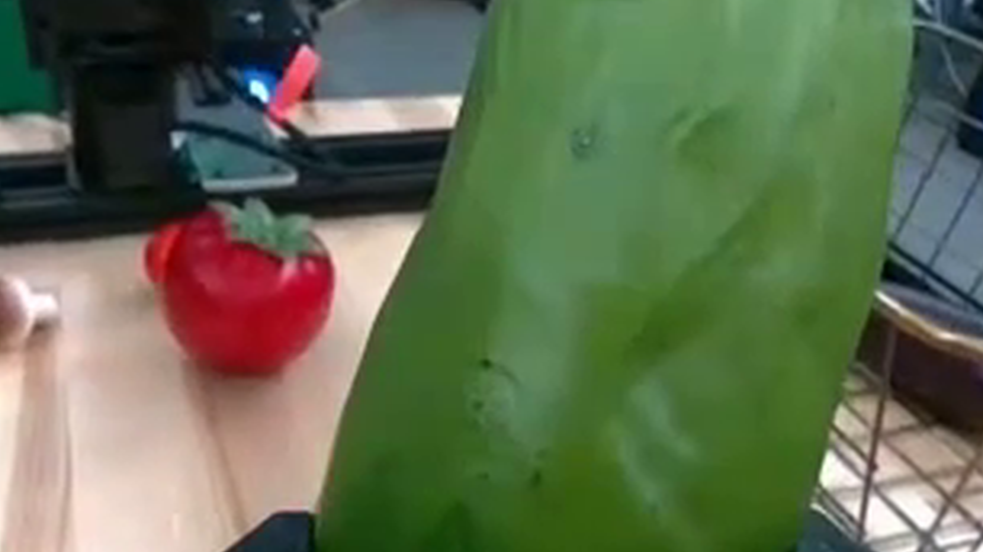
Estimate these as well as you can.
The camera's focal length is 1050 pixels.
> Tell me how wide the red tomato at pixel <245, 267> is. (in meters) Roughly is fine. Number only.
0.07
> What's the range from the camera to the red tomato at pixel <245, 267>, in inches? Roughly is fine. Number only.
16
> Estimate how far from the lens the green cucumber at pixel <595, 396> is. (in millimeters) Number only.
86
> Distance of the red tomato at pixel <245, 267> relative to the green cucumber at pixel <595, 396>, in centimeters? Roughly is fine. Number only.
34
